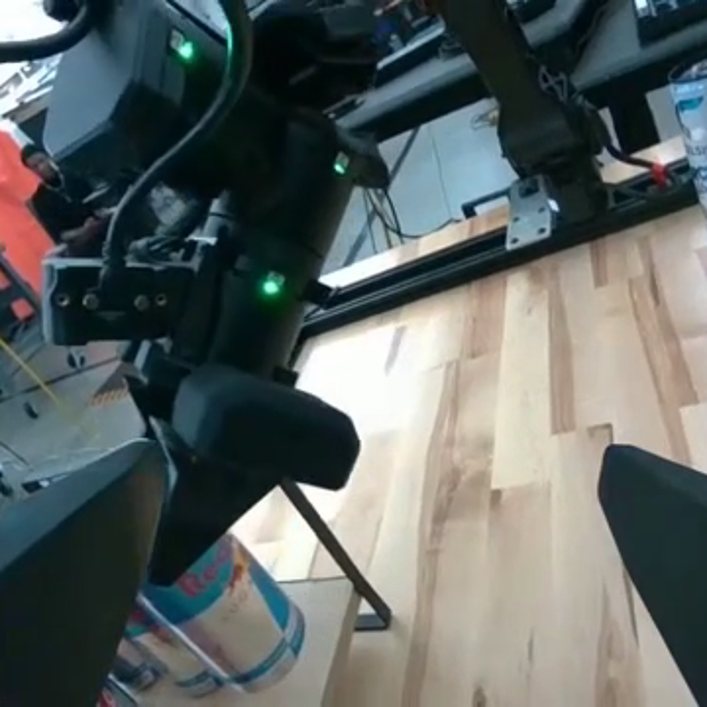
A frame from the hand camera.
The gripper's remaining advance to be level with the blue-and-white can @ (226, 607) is 0.139 meters.
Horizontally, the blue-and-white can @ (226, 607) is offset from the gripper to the left.
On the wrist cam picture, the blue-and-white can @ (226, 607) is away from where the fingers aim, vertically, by 0.152 meters down.
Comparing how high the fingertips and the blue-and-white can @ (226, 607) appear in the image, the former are higher.
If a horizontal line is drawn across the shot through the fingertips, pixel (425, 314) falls above it.
